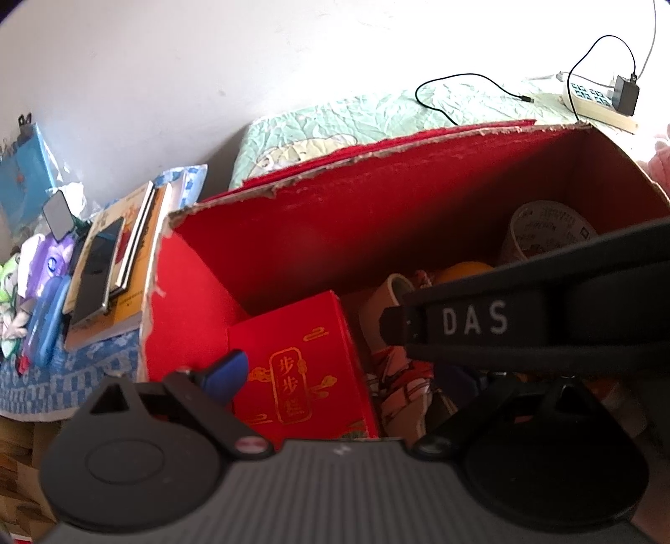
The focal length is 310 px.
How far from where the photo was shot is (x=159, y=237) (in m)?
0.145

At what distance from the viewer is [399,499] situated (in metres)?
0.044

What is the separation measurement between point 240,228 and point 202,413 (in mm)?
127

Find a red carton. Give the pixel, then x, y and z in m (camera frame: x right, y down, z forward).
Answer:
(302, 368), at (-0.025, 0.054, 0.179)

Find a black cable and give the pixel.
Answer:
(527, 99)

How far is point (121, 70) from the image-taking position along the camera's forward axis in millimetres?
347

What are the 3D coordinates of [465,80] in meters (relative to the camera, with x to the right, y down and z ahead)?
(0.228, -0.374, 0.474)

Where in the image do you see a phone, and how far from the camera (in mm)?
(95,275), 307 mm

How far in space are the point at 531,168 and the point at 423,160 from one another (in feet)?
0.286

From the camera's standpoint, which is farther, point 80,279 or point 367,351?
point 80,279

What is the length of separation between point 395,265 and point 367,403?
11.0cm

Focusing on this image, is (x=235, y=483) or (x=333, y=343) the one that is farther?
(x=333, y=343)

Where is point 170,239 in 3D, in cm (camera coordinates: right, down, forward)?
(-9.8, -2.1, 15.4)

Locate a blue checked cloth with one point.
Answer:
[50, 375]

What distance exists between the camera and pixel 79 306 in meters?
0.284

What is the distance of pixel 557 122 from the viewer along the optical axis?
0.367 meters

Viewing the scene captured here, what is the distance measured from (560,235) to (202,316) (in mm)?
278

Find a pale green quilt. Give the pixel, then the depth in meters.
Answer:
(377,112), 0.438 meters

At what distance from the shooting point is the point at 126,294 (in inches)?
12.10

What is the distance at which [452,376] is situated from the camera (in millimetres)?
112

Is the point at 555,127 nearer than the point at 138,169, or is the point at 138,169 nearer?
the point at 555,127

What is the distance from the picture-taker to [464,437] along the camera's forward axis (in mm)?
61

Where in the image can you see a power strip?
[593,100]
